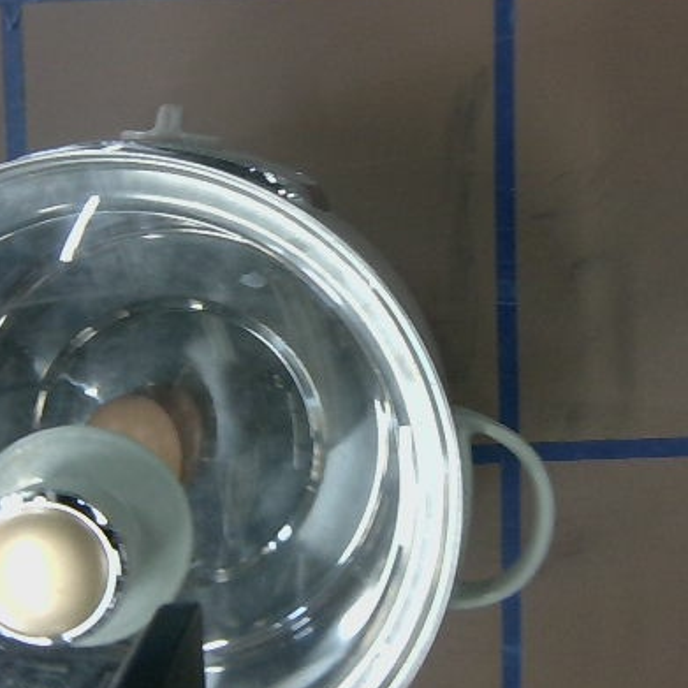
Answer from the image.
<question>How far is the lid at (92, 336) from the end of the gripper fingers? Use mm. Leave out the unit.</question>
<answer>211</answer>
